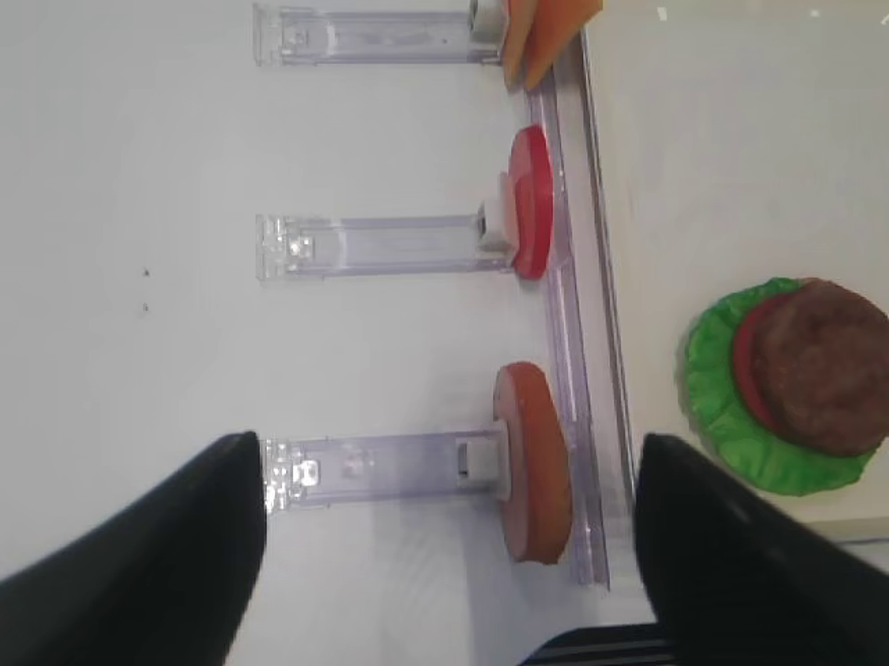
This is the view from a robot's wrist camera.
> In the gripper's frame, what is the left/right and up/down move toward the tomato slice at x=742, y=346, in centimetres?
right 16.4 cm, down 9.0 cm
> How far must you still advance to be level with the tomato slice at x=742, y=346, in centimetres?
approx. 23.7 cm
